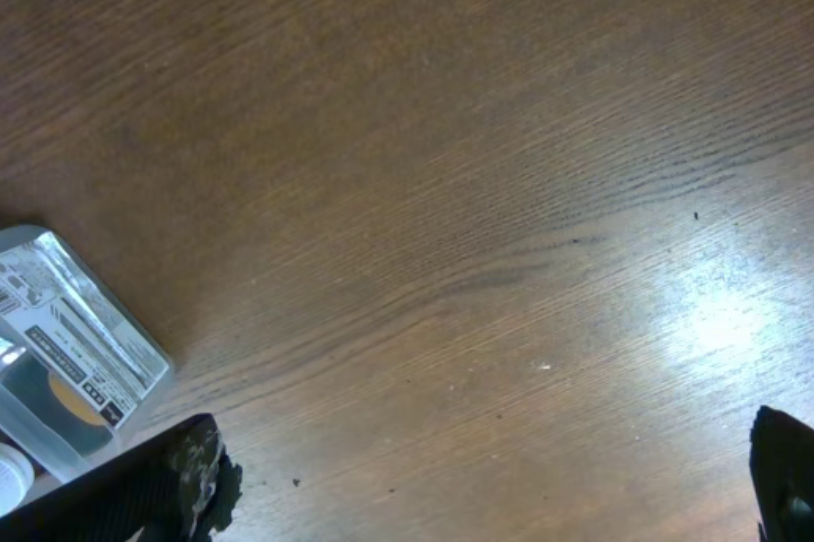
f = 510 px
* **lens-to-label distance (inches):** 9.0
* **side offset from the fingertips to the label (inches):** 7.6 to the left
